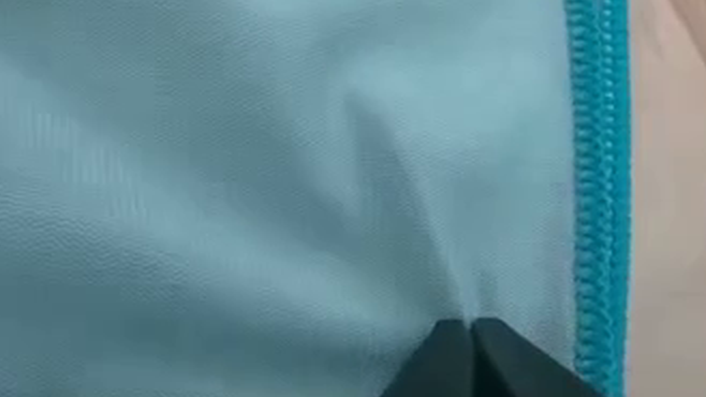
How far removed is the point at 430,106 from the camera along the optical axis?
107 mm

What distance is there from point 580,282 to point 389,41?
4.7cm

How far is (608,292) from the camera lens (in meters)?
0.101

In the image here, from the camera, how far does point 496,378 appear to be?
0.083 m

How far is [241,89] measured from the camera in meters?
0.106

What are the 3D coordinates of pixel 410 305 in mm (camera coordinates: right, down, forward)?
(9, 16, 102)

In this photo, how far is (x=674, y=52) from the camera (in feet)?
0.369

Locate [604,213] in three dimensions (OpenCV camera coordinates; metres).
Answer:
(0.039, 0.002, 0.105)

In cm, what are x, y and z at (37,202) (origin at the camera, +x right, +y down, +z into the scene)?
(-4.3, 0.1, 9.8)

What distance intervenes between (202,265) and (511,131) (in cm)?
5.0

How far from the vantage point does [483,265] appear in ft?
0.341

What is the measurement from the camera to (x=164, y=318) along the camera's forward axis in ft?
0.326

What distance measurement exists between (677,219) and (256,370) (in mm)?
68

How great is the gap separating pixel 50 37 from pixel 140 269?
3.9 centimetres

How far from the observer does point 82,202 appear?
99 millimetres

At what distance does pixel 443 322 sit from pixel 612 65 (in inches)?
1.94

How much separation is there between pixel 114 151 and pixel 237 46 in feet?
0.078

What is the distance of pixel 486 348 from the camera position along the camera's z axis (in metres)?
0.092
